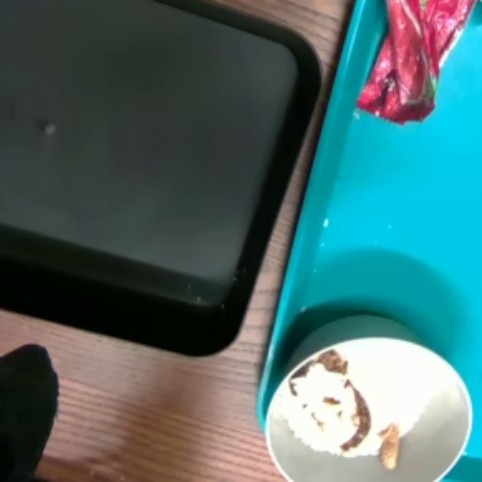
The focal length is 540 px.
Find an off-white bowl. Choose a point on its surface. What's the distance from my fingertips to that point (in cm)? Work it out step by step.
Where the fingertips would meet: at (309, 375), depth ≈ 9.5 cm
Off-white bowl: at (370, 338), depth ≈ 30.8 cm
Forward = object depth - fingertip depth = 30.8 - 9.5 = 21.3 cm
Right of the fingertips ≈ 3.2 cm
Down from the fingertips ≈ 5.4 cm
Distance = √(forward² + right² + down²) = √(21.3² + 3.2² + 5.4²) = 22.2 cm
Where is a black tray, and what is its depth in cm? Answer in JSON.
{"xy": [45, 115], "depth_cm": 29.5}
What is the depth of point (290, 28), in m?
0.291
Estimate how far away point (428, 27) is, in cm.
26.9
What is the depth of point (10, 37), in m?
0.282
